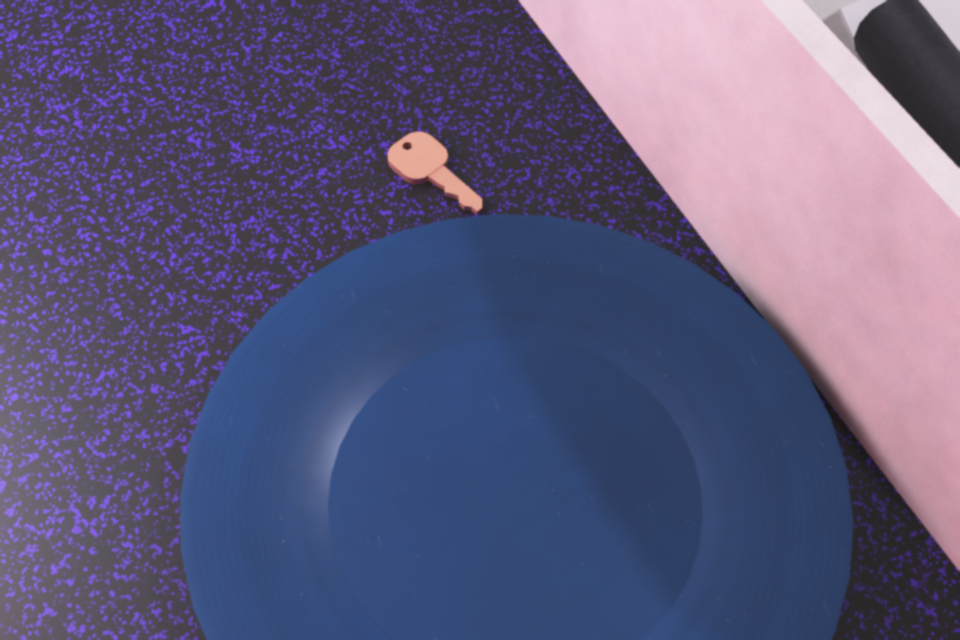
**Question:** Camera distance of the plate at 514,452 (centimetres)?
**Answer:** 43.4 centimetres

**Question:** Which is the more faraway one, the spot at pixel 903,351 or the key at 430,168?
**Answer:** The key at 430,168

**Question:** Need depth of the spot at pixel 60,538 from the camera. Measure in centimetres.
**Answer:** 42.1 centimetres

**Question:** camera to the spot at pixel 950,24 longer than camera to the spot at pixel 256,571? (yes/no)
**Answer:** Yes

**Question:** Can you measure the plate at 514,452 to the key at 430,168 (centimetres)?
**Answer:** 12.5 centimetres

